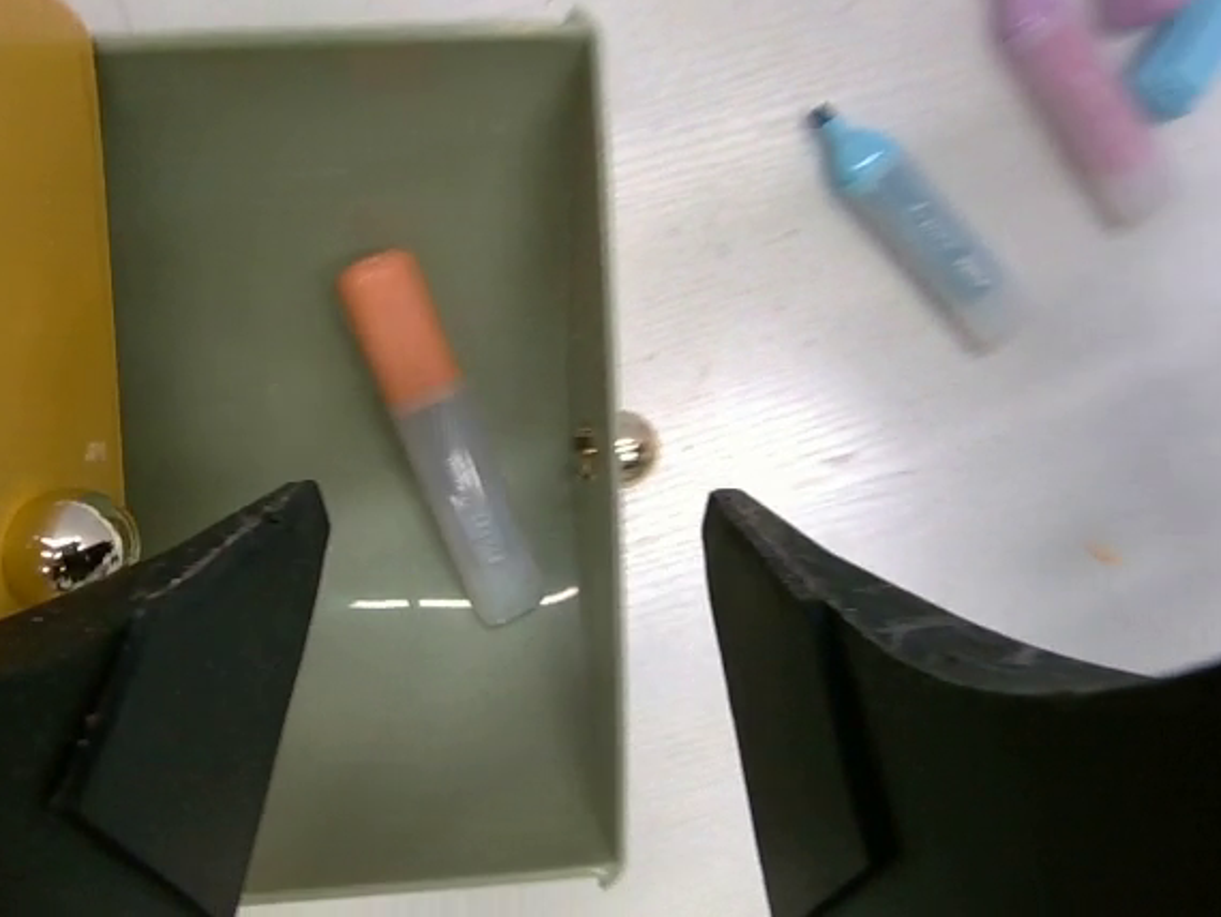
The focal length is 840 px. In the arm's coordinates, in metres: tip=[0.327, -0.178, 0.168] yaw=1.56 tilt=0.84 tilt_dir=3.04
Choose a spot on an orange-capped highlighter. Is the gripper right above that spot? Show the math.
Orange-capped highlighter: pixel (440, 436)
Where the gripper would land: (487, 439)
Gap right in the picture ~ -0.015 m
Gap up in the picture ~ 0.003 m
Picture right, in the arm's axes = (cos(yaw), sin(yaw)) = (cos(1.56), sin(1.56)) = (0.011, 1.000)
Picture up, in the arm's axes = (-sin(yaw), cos(yaw)) = (-1.000, 0.011)
Move = gap right * picture right + gap up * picture up = -0.015 * (0.011, 1.000) + 0.003 * (-1.000, 0.011) = (-0.003, -0.015) m
Goal = tip + move = (0.327, -0.178) + (-0.003, -0.015) = (0.324, -0.193) m
Length of the move = sqrt((-0.003)**2 + (-0.015)**2) = 0.015 m
Lined up (within 0.02 m)? 0.015 < 0.02, so yes
